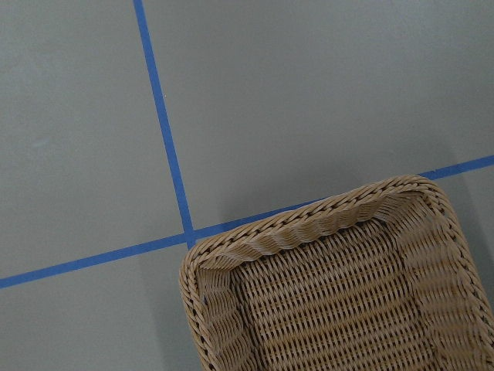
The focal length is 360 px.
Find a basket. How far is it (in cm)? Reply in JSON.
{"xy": [356, 280], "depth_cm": 35.8}
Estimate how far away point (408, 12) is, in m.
0.406
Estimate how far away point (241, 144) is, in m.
0.399
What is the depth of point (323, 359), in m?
0.352
